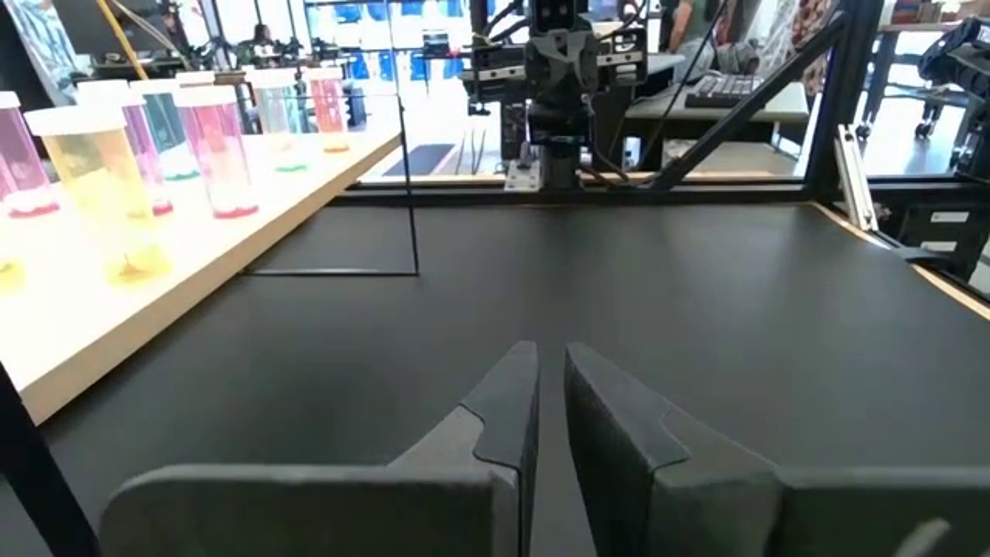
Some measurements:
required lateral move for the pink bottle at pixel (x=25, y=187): Left.
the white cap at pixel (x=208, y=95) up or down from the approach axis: Up.
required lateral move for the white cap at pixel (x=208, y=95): Left.
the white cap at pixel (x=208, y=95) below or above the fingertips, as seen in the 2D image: Above.
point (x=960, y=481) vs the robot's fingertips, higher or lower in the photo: Lower.
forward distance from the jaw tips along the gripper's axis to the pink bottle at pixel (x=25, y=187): 0.177 metres.
